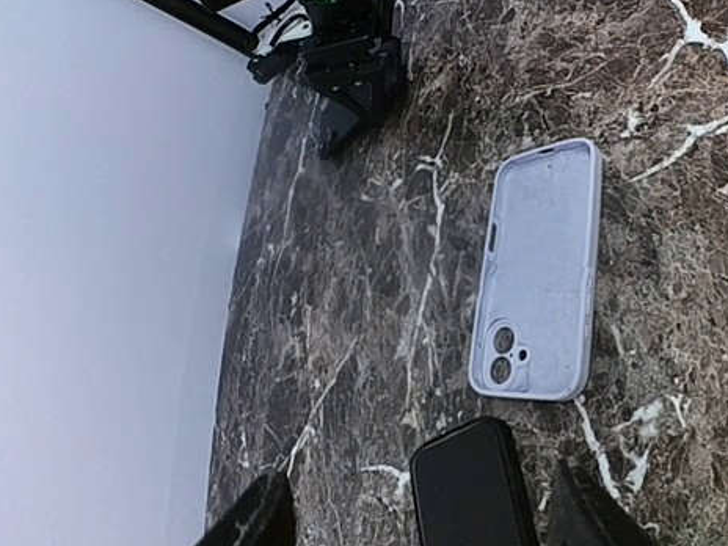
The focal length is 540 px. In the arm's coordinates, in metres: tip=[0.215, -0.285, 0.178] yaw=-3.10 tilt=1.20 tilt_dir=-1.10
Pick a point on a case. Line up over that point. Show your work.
Case: pixel (538, 269)
Where the gripper would land: (707, 484)
Error right in the picture ≈ -0.071 m
Error up in the picture ≈ 0.135 m
Picture right, in the arm's axes = (cos(yaw), sin(yaw)) = (cos(-3.10), sin(-3.10)) = (-0.999, -0.042)
Picture up, in the arm's axes = (-sin(yaw), cos(yaw)) = (0.042, -0.999)
Move = error right * picture right + error up * picture up = -0.071 * (-0.999, -0.042) + 0.135 * (0.042, -0.999) = (0.077, -0.132) m
New position = tip + move = (0.215, -0.285) + (0.077, -0.132) = (0.292, -0.417) m
Length of the move = sqrt(0.077^2 + (-0.132)^2) = 0.153 m
Already lined up (within 0.02 m)? 0.153 >= 0.02, so no
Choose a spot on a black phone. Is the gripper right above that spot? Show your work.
Black phone: pixel (473, 507)
Where the gripper would land: (707, 484)
Error right in the picture ≈ -0.127 m
Error up in the picture ≈ 0.006 m (measured parallel to the ground, though from here the point appears below the landing spot)
Picture right, in the arm's axes = (cos(yaw), sin(yaw)) = (cos(-3.10), sin(-3.10)) = (-0.999, -0.042)
Picture up, in the arm's axes = (-sin(yaw), cos(yaw)) = (0.042, -0.999)
Move = error right * picture right + error up * picture up = -0.127 * (-0.999, -0.042) + 0.006 * (0.042, -0.999) = (0.127, -0.001) m
New position = tip + move = (0.215, -0.285) + (0.127, -0.001) = (0.342, -0.286) m
Length of the move = sqrt(0.127^2 + (-0.001)^2) = 0.127 m
Lined up (within 0.02 m)? 0.127 >= 0.02, so no
